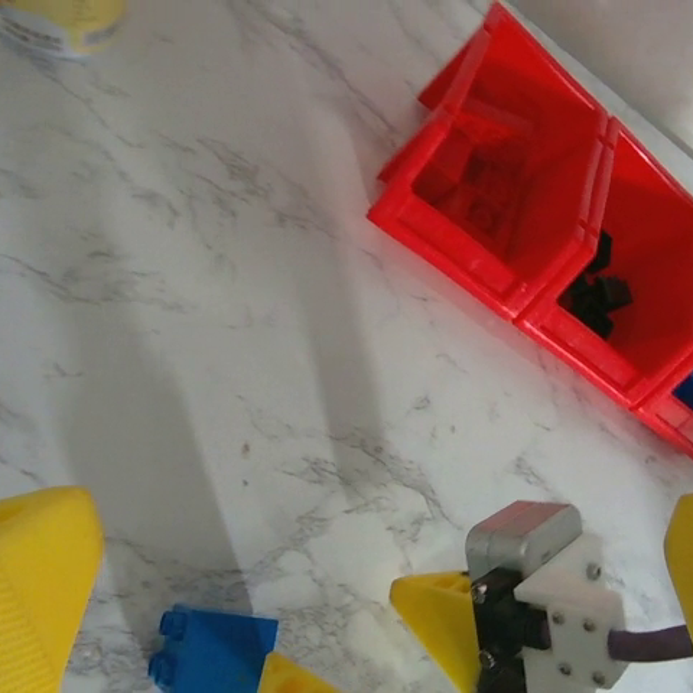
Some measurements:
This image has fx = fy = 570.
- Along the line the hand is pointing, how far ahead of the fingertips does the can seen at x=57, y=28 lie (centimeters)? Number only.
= 24.6
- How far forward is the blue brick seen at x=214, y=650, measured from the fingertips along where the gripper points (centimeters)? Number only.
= 6.5
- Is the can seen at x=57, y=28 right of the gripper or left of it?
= left
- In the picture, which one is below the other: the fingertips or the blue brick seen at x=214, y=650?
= The blue brick seen at x=214, y=650.
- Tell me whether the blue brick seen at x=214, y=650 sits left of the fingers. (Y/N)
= Y.
